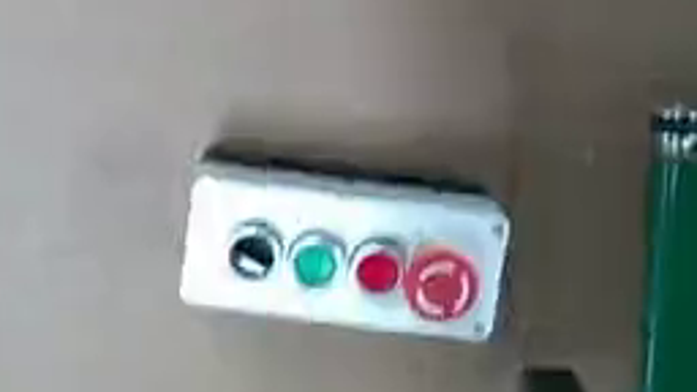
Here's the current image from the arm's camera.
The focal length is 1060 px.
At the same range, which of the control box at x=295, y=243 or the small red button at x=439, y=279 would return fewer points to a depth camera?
the small red button
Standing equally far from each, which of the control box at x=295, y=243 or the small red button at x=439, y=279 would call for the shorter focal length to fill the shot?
the control box
